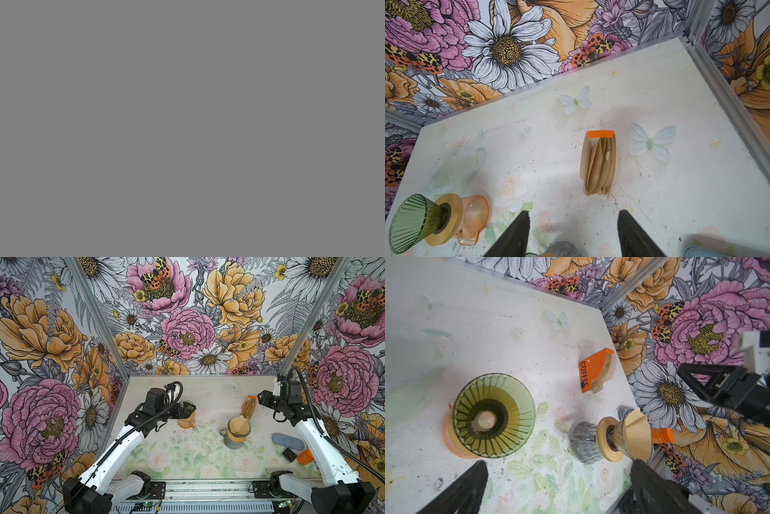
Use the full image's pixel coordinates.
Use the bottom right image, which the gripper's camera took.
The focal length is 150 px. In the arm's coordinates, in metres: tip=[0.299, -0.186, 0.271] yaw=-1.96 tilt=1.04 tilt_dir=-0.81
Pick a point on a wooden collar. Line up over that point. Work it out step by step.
Wooden collar: pixel (604, 438)
Where the gripper would land: (482, 464)
Gap right in the picture ≈ 0.236 m
Gap up in the picture ≈ 0.048 m
Picture right, in the arm's axes = (cos(yaw), sin(yaw)) = (cos(-1.96), sin(-1.96)) = (-0.379, -0.925)
Picture up, in the arm's axes = (-sin(yaw), cos(yaw)) = (0.925, -0.379)
Move = gap right × picture right + gap up × picture up = 0.236 × (-0.379, -0.925) + 0.048 × (0.925, -0.379) = (-0.045, -0.236) m
Goal = tip + move = (0.299, -0.186) + (-0.045, -0.236) = (0.254, -0.422) m
Length of the move = √((-0.045)² + (-0.236)²) = 0.240 m
Lined up before moving (within 0.02 m)? 0.240 ≥ 0.02, so no
